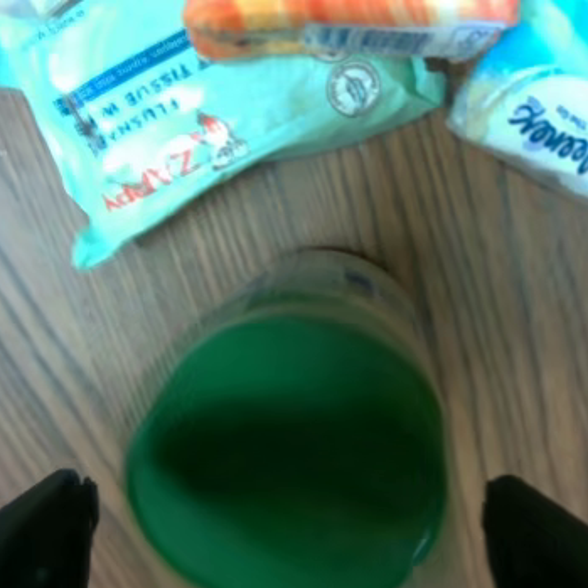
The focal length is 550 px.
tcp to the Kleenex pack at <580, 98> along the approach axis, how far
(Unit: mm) 69 millimetres
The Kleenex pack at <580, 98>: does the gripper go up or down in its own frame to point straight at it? up
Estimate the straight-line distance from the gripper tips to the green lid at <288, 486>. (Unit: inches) 0.2 inches
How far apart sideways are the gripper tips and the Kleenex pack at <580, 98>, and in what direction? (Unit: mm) right: 68 millimetres
